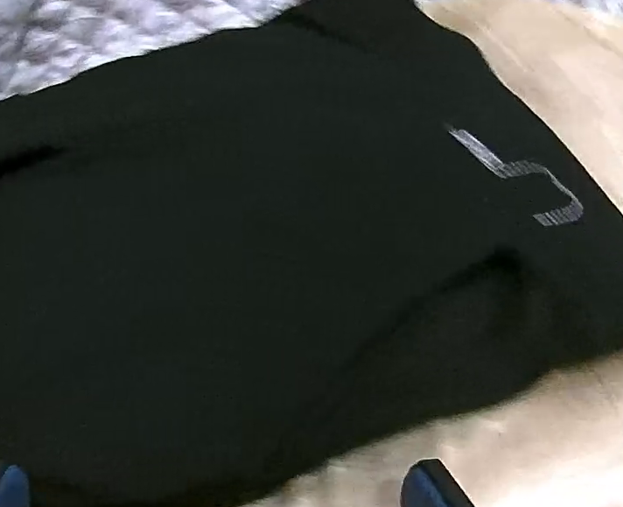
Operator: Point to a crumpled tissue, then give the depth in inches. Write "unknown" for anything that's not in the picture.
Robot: unknown
Operator: Is the unreadable grey logo more distant from the camera than 19 in? Answer yes or no. Write "unknown" for anything that's not in the picture.
Robot: no
